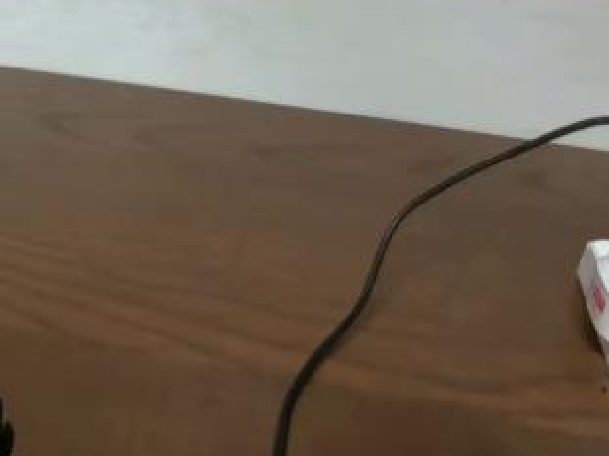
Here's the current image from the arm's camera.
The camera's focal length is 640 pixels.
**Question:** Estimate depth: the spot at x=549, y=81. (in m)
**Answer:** I'd estimate 0.570m.

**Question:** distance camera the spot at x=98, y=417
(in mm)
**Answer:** The camera is 300mm from the spot at x=98, y=417.

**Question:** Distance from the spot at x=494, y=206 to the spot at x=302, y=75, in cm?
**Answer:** About 23.1cm.

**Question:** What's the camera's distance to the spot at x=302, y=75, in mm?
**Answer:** Somewhere near 608mm.

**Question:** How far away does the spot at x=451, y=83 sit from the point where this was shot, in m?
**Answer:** The camera is 0.587m from the spot at x=451, y=83.

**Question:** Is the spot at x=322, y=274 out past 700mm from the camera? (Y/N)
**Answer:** N

